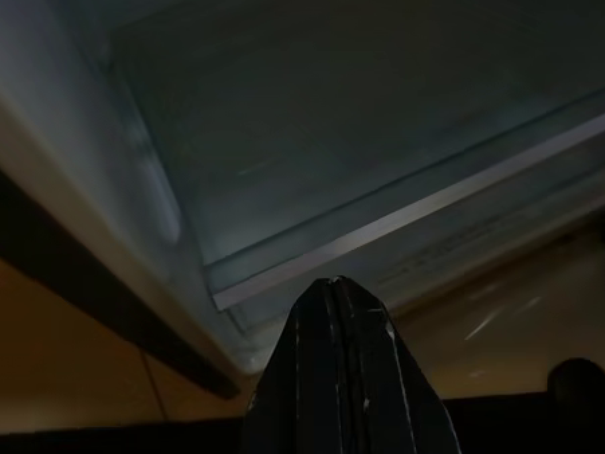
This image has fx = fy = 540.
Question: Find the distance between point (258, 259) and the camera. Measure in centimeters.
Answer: About 34.2 cm.

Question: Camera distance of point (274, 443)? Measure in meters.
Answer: About 0.070 m.

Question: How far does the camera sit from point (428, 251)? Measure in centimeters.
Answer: About 48.2 cm.

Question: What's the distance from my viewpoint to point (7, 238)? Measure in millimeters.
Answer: About 167 mm.

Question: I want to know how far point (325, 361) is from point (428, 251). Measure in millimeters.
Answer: About 417 mm.

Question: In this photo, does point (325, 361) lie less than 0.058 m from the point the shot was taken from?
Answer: No.

